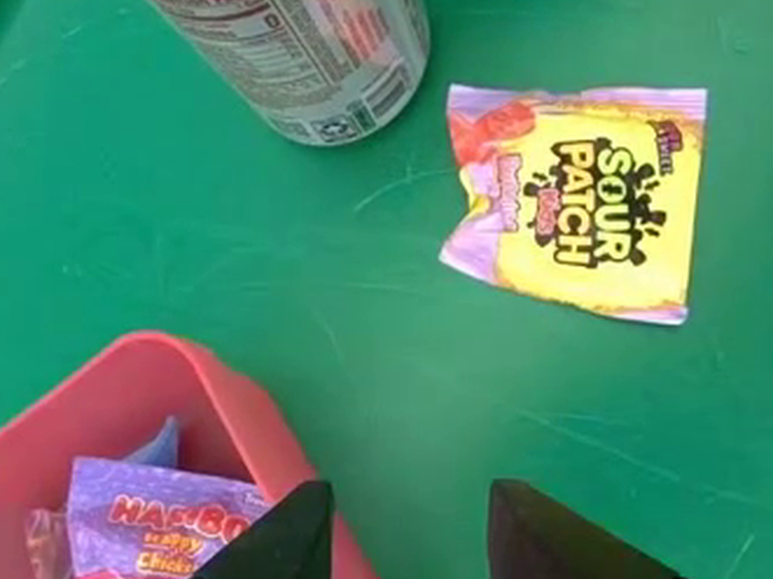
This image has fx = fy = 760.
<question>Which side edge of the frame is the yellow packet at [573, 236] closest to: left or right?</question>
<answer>Right.</answer>
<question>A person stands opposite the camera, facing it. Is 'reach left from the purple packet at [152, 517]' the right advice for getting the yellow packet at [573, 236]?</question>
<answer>Yes.</answer>
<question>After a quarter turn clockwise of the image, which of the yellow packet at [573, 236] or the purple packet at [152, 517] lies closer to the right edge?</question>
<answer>The yellow packet.</answer>
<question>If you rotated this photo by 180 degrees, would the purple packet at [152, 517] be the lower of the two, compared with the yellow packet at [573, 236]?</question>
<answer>No.</answer>
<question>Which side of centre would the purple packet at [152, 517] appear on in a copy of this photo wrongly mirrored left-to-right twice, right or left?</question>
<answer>Left.</answer>
